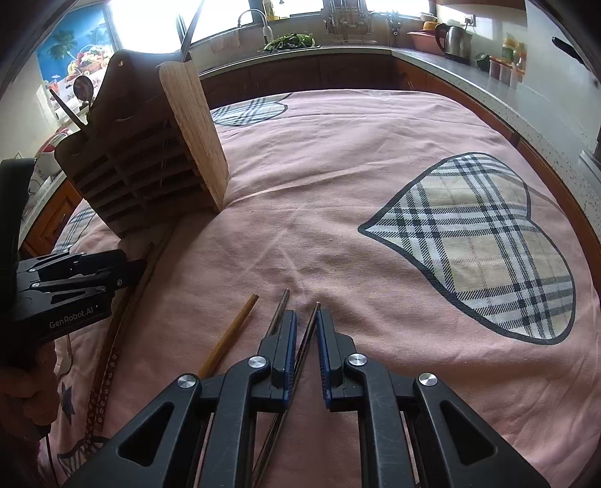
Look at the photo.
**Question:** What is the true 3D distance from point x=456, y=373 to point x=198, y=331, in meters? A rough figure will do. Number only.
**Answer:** 0.15

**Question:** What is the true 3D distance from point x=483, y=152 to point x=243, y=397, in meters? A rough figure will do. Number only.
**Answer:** 0.31

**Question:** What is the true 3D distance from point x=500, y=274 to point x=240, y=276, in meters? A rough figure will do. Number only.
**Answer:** 0.17

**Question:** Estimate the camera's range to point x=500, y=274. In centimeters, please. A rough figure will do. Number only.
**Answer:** 11

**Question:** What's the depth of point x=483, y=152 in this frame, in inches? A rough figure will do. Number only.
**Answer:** 7

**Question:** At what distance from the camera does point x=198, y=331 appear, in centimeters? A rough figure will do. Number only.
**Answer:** 13

